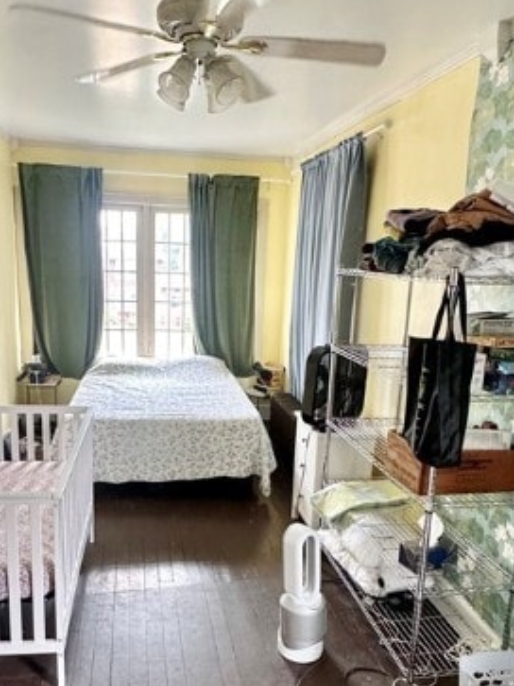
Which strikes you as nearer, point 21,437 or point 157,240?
point 21,437

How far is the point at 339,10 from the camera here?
2.21 metres

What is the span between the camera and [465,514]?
2.47 m

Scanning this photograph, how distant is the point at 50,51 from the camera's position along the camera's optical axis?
2.70m

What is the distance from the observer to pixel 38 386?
16.4 ft

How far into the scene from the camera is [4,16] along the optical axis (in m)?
2.29

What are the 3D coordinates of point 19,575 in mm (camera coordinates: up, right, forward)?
(-869, -882, 2024)

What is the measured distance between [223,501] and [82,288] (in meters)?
2.43

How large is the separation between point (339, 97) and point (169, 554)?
8.86 feet

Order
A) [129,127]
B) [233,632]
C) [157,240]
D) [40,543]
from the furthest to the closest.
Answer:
[157,240] > [129,127] > [233,632] > [40,543]

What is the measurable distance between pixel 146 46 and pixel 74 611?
253cm

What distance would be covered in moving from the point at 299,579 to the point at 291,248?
11.8 feet

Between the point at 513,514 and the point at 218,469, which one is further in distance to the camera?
the point at 218,469

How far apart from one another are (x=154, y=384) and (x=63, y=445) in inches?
61.6

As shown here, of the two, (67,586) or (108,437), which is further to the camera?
(108,437)

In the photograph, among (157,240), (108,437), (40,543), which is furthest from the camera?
(157,240)

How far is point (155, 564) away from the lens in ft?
9.58

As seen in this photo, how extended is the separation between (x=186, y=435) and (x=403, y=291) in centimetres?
160

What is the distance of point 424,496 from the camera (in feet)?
6.45

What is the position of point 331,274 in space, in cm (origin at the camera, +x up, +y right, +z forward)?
(41, 47, 381)

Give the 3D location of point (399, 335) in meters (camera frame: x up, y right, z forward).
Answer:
(0.02, 0.74, 3.08)

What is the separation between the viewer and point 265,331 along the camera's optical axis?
562cm

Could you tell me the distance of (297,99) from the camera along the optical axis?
11.2 ft
